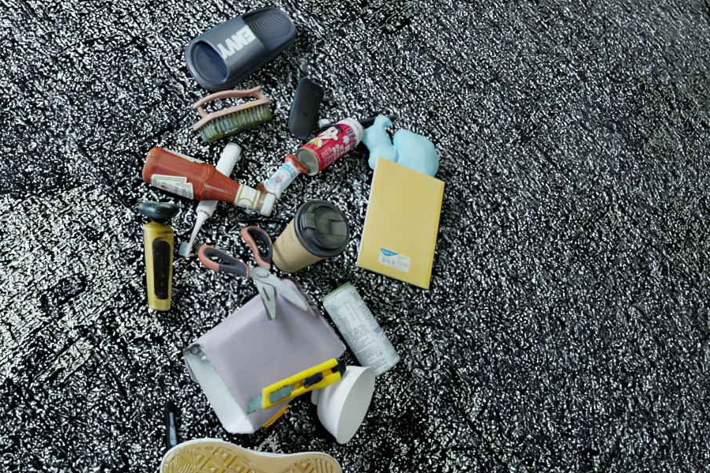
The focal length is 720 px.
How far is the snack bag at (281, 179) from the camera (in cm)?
122.4
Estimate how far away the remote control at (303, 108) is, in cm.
131.3
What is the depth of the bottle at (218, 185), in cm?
111.5
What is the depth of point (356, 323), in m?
1.11
